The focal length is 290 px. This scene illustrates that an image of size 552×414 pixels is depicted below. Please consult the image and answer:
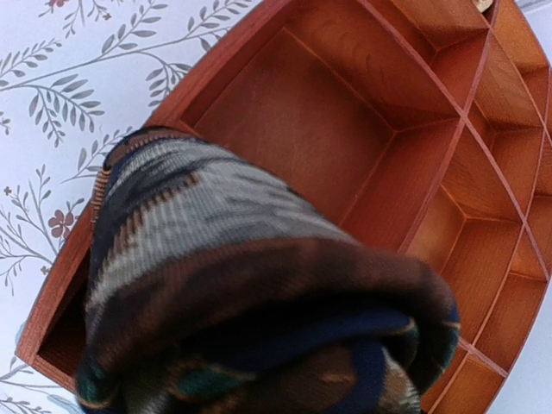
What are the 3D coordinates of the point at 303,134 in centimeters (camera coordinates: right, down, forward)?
(1.1, -3.0, 12.4)

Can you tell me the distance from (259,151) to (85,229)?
7.2 cm

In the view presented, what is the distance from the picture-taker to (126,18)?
0.099m

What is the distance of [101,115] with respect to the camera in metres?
0.101

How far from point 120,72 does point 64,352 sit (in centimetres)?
10.8

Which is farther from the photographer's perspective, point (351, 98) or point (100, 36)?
point (351, 98)

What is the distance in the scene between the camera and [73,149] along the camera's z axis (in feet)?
0.320

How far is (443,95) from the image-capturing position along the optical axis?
0.104 m

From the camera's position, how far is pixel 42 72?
0.089m

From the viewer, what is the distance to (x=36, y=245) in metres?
0.094

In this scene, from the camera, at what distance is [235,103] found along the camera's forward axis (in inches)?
4.50

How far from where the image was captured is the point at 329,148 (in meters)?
0.129

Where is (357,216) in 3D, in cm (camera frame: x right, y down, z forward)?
(3.6, 0.5, 13.0)

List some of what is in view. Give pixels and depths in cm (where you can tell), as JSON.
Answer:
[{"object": "rolled tie", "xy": [260, 294]}, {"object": "orange tray", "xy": [293, 121], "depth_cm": 12.3}]

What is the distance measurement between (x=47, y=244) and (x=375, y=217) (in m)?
0.140

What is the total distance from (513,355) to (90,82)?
29.1 cm

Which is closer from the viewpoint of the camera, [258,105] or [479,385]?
[258,105]
